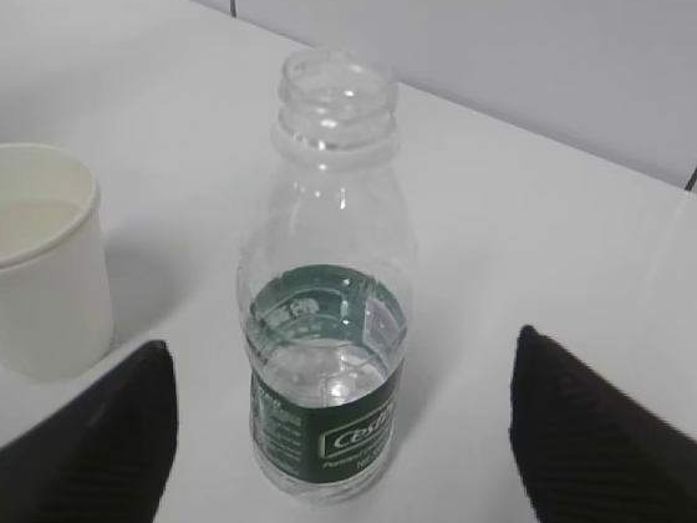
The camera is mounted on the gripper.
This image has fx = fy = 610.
| depth to the cup at (26, 257) (mm) | 228 |
| the spot at (113, 268) depth estimate (mm) | 343 |
| nearer the camera, the spot at (589, 70) or the bottle at (330, 283) | bottle at (330, 283) |
| lens-to-spot at (554, 150) distance (mm) | 443 |
